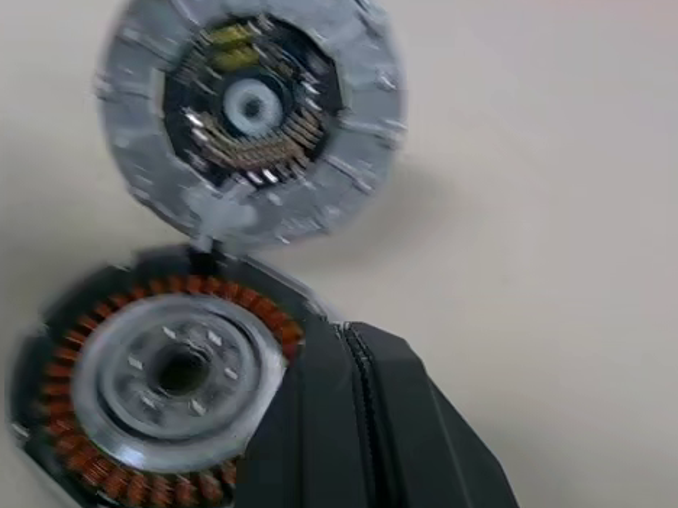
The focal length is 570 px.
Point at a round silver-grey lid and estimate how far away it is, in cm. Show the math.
Position in the image: (249, 109)
Edge pixels: (107, 134), (394, 57)
Span in pixels = √((394 - 107)² + (134 - 57)²) = 297 px
True span ≈ 9.0 cm
Depth = focal length × true span / span in pixels = 570 × 9.0 / 297 = 17.3 cm
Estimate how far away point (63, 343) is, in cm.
16.9
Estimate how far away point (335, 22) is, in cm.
16.7
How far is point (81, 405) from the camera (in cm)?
15.5
